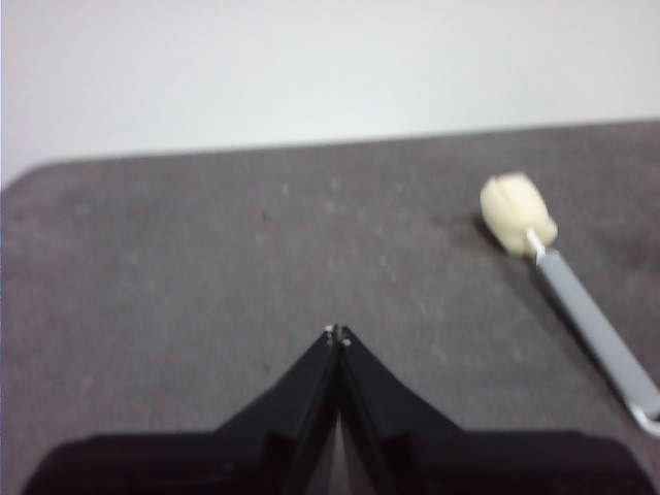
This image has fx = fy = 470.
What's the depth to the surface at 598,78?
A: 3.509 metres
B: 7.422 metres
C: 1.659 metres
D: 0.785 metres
D: 0.785 metres
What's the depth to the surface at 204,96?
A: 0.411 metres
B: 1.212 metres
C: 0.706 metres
C: 0.706 metres
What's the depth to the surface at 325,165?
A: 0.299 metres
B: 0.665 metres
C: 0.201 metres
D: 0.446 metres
B: 0.665 metres
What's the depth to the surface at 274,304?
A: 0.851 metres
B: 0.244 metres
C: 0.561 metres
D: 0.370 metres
D: 0.370 metres
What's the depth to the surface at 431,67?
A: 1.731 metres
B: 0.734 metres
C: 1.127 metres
B: 0.734 metres
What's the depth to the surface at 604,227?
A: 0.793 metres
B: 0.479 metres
B: 0.479 metres
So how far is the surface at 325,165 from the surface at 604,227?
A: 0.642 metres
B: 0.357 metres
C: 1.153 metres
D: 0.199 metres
B: 0.357 metres
